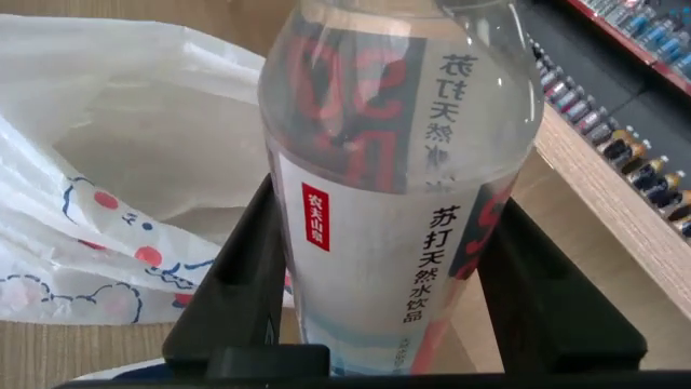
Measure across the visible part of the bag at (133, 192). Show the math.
Actual size ≈ 22.3 cm
Edge pixels: (133, 21), (133, 322)
Size in pixels = 322 - 21 = 301 px
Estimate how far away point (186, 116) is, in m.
0.320
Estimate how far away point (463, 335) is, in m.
0.456
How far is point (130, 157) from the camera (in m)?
0.304
